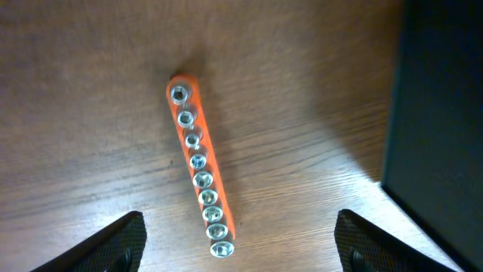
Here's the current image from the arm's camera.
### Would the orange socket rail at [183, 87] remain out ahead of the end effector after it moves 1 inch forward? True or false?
true

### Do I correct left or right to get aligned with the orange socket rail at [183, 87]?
left

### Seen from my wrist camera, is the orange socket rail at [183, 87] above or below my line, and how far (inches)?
1.6 inches up

